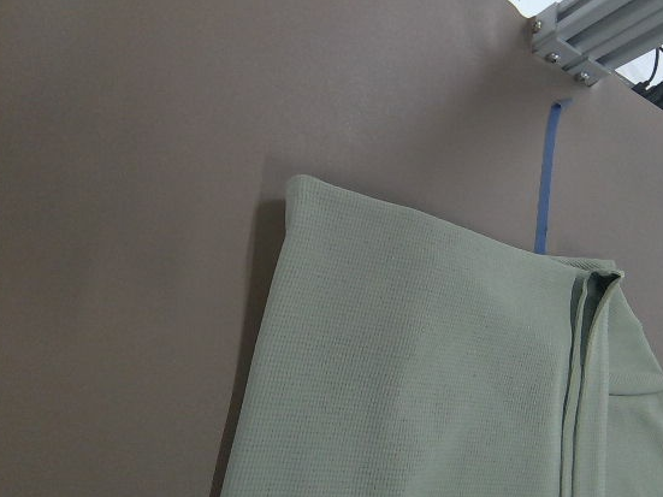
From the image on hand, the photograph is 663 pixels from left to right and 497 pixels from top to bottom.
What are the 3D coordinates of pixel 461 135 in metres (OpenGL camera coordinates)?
(0.088, 0.076, -0.375)

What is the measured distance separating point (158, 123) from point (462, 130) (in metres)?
0.20

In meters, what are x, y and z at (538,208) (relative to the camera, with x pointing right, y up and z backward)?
(0.148, 0.028, -0.395)

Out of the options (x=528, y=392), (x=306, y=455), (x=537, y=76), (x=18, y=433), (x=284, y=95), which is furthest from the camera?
(x=537, y=76)

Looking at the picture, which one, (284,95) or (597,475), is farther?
(597,475)

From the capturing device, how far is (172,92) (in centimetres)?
28.8

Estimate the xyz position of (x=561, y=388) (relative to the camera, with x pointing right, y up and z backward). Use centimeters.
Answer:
(15.5, -9.4, -37.1)

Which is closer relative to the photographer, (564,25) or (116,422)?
(116,422)

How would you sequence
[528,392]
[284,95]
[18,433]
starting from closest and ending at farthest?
[18,433] → [284,95] → [528,392]

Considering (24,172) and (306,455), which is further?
(306,455)

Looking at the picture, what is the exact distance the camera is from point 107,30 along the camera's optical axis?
27.9 cm

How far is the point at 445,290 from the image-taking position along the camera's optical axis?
13.46 inches

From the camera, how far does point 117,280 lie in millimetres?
259

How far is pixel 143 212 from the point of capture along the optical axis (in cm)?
27.1

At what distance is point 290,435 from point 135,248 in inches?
4.65

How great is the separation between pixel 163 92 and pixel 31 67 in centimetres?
5.8

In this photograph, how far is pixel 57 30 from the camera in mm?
268

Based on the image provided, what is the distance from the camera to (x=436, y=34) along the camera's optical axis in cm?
38.1

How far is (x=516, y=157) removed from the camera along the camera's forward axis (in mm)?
396

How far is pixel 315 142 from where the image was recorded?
0.32 m

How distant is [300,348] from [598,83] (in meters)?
0.34

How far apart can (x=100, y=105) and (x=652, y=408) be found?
421mm

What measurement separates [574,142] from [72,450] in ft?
1.28
